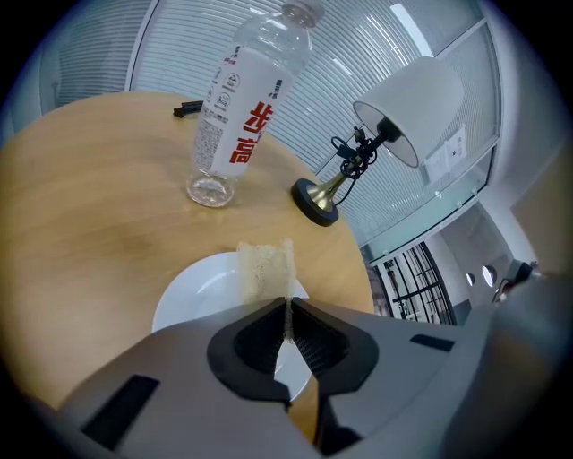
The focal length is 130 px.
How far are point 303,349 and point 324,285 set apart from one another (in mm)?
121

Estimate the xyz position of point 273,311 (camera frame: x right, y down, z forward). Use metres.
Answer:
(-0.008, 0.053, 0.083)

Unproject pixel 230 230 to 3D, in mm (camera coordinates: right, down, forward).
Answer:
(-67, -2, 158)

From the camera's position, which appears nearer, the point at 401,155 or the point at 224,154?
the point at 224,154

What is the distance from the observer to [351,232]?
1.218 ft

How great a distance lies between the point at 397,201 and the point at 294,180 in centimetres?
114.3

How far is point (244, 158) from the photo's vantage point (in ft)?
0.400

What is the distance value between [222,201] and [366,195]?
41.22 inches

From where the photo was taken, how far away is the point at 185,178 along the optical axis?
0.510 ft

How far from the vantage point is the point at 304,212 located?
27.3cm

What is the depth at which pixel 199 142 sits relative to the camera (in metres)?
0.096

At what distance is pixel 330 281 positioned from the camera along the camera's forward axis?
21.0 cm

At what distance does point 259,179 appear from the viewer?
252 mm

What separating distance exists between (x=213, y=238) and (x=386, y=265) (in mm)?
2998

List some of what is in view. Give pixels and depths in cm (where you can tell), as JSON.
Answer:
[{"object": "white shade", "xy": [411, 107]}, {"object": "thin yellowish sponge", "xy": [265, 267], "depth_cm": 12.8}, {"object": "clear water bottle", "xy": [241, 99]}, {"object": "white plate", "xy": [192, 295], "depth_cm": 9.4}]

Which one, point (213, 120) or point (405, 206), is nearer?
point (213, 120)

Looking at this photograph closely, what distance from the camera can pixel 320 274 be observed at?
20.4 cm

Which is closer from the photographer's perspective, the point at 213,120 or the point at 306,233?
the point at 213,120
